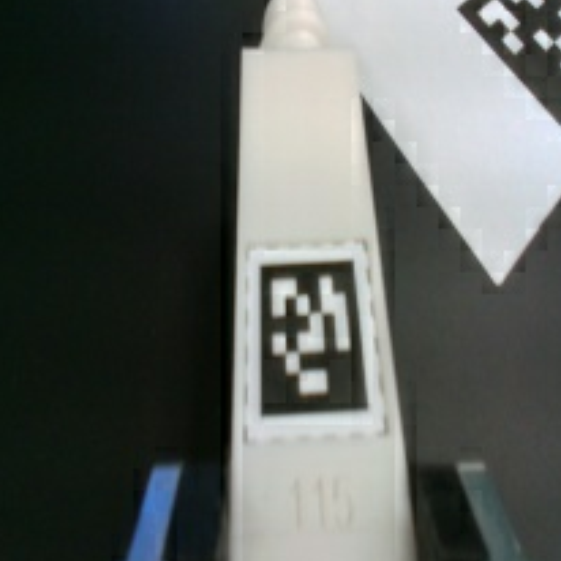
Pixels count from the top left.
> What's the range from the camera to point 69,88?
0.155 m
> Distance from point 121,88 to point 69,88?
0.018 m
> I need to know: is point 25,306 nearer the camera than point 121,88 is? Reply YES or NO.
YES
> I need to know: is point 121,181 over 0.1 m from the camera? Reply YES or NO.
YES
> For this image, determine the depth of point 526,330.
0.121 m
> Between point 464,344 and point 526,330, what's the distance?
0.019 m
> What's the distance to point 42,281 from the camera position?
0.126 m
